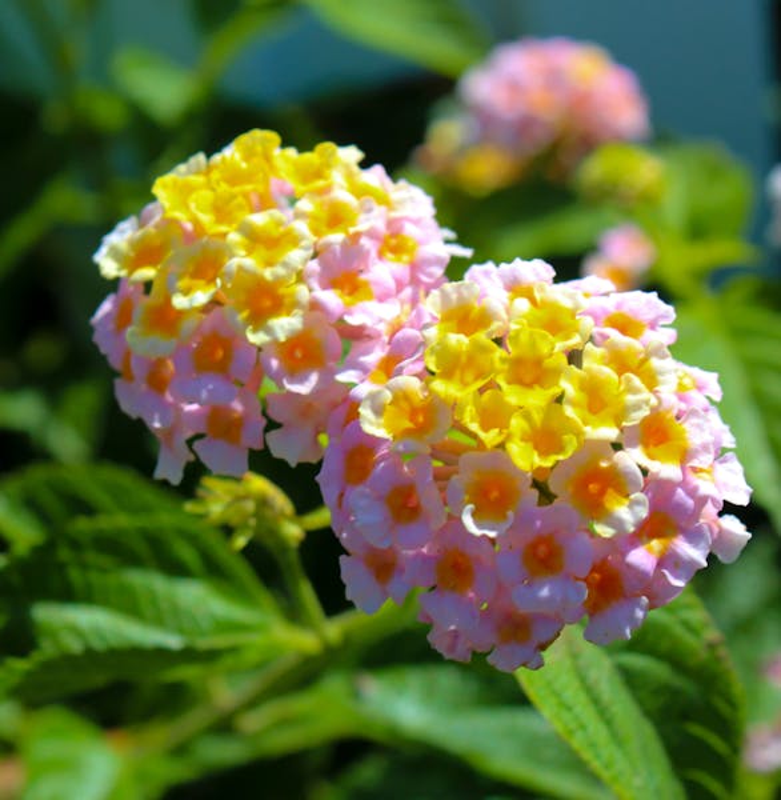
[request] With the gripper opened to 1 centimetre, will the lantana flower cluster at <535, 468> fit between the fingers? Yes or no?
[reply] No
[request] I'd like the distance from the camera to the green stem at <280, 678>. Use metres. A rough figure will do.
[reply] 0.19
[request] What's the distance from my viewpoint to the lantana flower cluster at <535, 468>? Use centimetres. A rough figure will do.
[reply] 14
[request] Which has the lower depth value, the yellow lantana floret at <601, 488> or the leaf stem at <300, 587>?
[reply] yellow lantana floret
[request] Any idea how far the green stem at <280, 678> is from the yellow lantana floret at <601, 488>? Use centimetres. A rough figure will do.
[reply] 6
